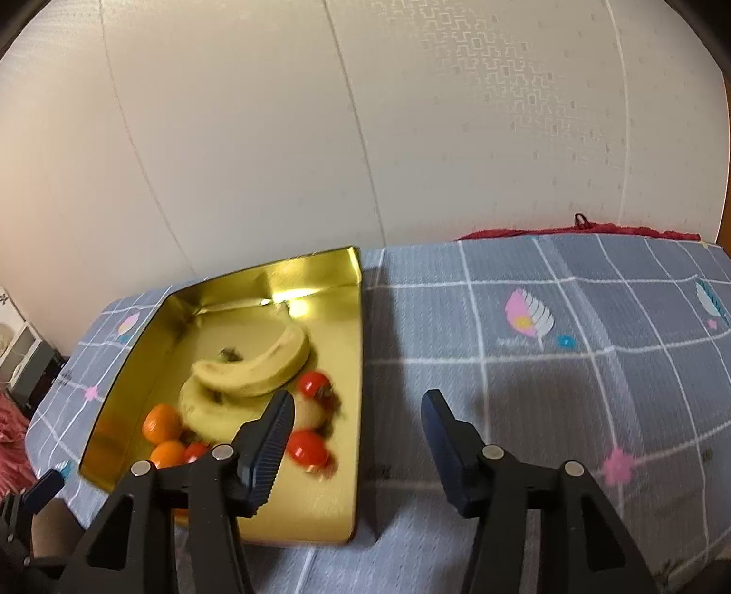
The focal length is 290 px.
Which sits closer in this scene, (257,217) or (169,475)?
(169,475)

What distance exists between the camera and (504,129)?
0.302 metres

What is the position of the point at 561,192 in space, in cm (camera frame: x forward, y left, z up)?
(33.5, -28.4, 15.7)

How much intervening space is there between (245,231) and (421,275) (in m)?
0.307

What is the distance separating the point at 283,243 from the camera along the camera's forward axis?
0.465 meters

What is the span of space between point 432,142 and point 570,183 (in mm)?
211

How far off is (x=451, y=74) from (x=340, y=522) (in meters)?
0.454

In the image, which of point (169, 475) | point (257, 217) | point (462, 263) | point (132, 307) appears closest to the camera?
point (169, 475)

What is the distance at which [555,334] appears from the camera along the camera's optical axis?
0.228 metres

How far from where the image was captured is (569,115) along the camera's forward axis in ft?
0.861

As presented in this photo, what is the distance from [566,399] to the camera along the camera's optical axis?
0.583 ft

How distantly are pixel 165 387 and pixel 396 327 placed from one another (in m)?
0.277

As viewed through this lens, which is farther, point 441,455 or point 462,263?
point 462,263

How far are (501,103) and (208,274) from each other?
58.2 cm

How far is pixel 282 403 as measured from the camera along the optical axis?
0.323ft

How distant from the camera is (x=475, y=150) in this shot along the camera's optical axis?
33.1cm

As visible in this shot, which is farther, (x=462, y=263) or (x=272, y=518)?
(x=462, y=263)

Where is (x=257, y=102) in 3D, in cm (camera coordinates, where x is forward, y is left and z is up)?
(32.0, 14.5, 27.2)

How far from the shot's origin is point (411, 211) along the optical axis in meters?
0.403

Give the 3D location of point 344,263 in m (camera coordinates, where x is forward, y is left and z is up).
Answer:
(0.321, 0.023, 0.036)

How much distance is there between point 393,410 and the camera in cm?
21.1

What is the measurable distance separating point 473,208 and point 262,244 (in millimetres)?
341

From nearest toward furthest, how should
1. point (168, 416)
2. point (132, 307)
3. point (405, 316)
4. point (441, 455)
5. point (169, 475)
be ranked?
point (169, 475) → point (441, 455) → point (168, 416) → point (405, 316) → point (132, 307)
